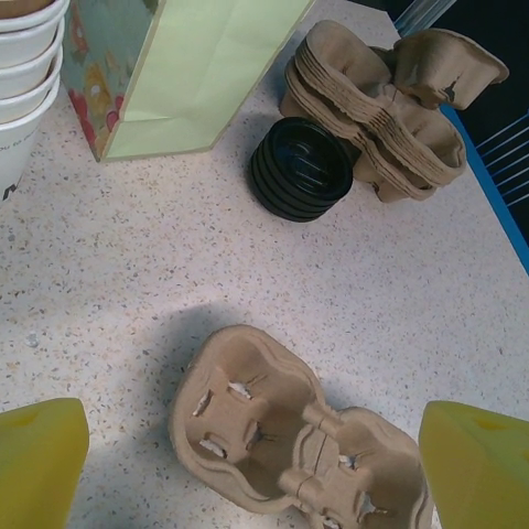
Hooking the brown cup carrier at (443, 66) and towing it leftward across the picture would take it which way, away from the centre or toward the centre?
toward the centre
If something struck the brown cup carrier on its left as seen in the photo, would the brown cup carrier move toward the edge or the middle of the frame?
the edge
